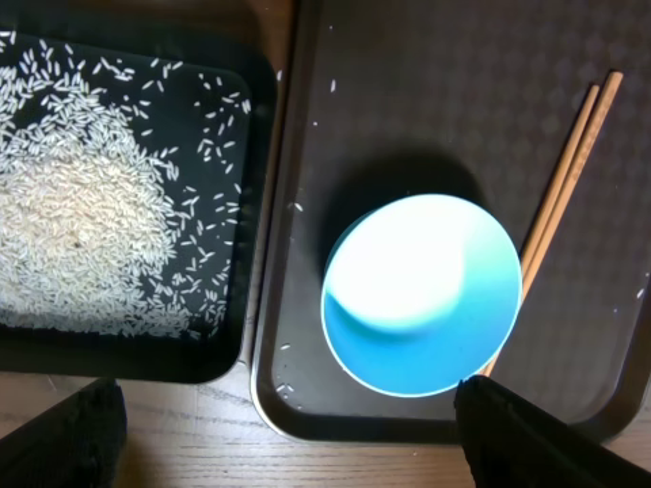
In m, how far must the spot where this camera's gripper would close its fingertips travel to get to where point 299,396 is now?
0.22

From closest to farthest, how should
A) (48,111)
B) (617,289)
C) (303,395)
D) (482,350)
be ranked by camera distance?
(48,111) → (482,350) → (303,395) → (617,289)

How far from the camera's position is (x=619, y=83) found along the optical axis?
1.010 ft

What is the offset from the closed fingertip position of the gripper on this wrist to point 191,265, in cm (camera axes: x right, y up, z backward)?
(-7.4, 2.1, -17.3)

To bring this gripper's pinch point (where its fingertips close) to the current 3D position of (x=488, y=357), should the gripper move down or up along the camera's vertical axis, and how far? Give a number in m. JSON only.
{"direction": "down", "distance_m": 0.034}

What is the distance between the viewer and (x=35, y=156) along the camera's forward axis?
23.4 centimetres

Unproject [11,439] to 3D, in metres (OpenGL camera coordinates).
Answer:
(-0.049, -0.031, -0.065)

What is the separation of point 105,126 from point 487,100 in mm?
234

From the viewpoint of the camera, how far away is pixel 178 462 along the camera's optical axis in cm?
29.8

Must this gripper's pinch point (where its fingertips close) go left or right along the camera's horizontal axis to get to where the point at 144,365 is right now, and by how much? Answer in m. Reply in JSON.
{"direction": "left", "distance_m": 0.097}

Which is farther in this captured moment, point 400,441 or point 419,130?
point 400,441

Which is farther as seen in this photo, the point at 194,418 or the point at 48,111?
the point at 194,418

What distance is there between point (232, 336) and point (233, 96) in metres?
0.15

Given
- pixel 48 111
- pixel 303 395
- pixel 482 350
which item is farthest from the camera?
pixel 303 395

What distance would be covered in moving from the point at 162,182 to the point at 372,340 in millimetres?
168

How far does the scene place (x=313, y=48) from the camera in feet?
0.84

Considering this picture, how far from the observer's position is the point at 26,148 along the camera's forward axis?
0.23 meters

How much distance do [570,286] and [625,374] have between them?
9.3 cm

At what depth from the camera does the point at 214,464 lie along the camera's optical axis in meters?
0.30

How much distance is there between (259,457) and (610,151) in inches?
12.78

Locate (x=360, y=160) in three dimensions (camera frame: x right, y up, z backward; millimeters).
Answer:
(21, 52, -278)

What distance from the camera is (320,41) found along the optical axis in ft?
0.85

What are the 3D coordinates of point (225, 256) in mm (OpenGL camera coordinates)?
(-63, -8, -272)

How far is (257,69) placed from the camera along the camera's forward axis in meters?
0.24

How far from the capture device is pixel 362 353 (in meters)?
0.28

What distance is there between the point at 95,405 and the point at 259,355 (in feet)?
0.67

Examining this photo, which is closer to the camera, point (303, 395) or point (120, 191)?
point (120, 191)
